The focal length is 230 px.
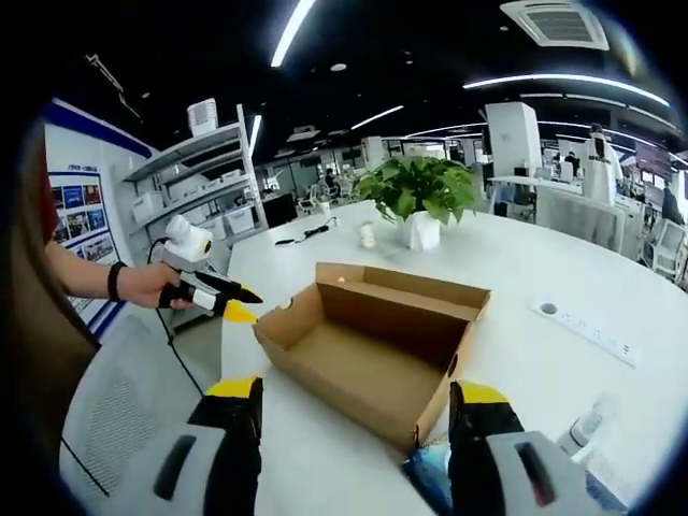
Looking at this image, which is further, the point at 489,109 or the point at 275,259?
the point at 489,109

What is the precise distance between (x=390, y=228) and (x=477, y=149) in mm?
5839

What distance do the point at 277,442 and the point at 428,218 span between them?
26.17 inches

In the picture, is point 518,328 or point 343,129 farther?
point 343,129

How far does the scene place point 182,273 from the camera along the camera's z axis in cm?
25.4

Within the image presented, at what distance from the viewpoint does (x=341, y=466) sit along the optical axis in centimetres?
19.6

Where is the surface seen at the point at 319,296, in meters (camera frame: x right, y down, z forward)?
(-0.068, 0.036, 0.437)

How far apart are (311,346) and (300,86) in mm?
3968

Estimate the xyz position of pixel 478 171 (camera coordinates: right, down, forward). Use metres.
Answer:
(3.147, -2.704, 4.697)

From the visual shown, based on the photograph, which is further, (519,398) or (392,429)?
(519,398)

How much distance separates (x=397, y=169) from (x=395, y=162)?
0.144 ft

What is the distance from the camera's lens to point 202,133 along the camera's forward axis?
1455 mm

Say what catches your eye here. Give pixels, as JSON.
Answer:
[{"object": "pack", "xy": [428, 473]}]

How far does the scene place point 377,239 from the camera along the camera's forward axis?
87.9 centimetres

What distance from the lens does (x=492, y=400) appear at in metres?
0.077

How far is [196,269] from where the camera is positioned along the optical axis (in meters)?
0.287

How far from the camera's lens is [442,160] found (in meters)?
0.574

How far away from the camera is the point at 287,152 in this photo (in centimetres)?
543.6
